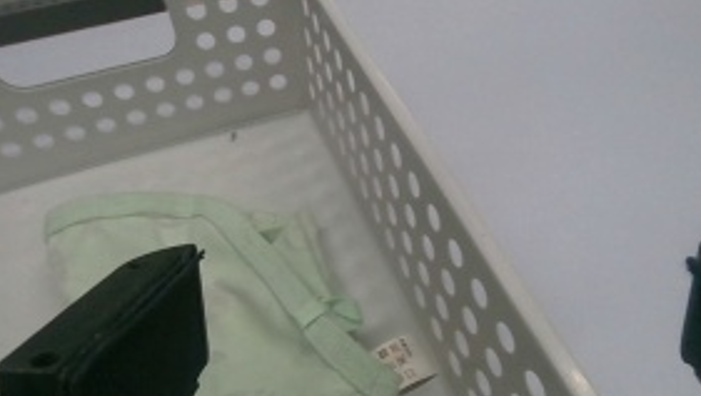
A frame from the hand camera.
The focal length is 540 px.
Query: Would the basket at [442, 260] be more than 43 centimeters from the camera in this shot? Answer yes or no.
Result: No
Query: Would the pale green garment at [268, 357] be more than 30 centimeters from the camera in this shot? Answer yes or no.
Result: No
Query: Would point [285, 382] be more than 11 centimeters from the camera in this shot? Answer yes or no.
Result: Yes
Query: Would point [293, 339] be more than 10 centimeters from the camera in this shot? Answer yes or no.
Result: Yes
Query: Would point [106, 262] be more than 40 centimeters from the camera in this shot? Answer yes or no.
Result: No
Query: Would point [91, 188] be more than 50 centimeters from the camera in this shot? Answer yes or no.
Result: No
